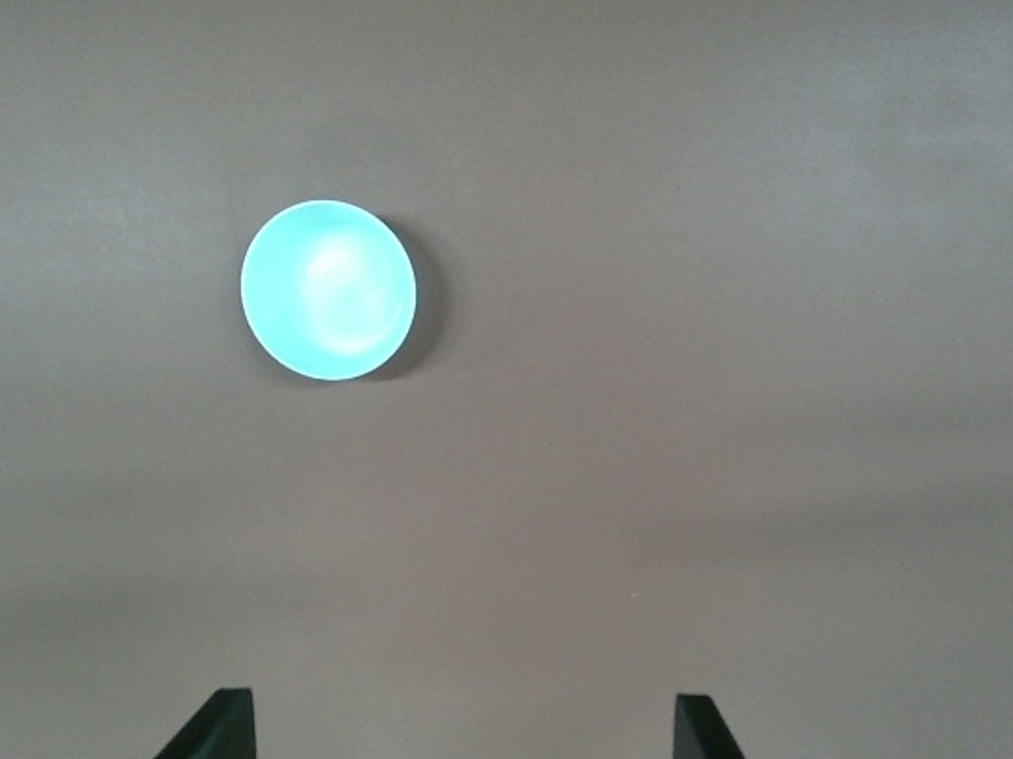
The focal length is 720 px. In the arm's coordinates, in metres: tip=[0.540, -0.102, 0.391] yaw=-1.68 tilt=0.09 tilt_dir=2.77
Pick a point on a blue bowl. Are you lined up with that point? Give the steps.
Blue bowl: pixel (325, 270)
Spot straight below the gripper: (510, 423)
Gap right in the image: about -0.133 m
Gap up in the image: about 0.115 m
Image right, in the arm's axes = (cos(yaw), sin(yaw)) = (cos(-1.68), sin(-1.68)) = (-0.109, -0.994)
Image up, in the arm's axes = (-sin(yaw), cos(yaw)) = (0.994, -0.109)
Move = gap right * image right + gap up * image up = -0.133 * (-0.109, -0.994) + 0.115 * (0.994, -0.109) = (0.129, 0.120) m
Target = tip + move = (0.540, -0.102) + (0.129, 0.120) = (0.669, 0.018) m
Distance to move = sqrt(0.129^2 + 0.120^2) = 0.176 m
Lined up (within 0.02 m)? 0.176 >= 0.02, so no
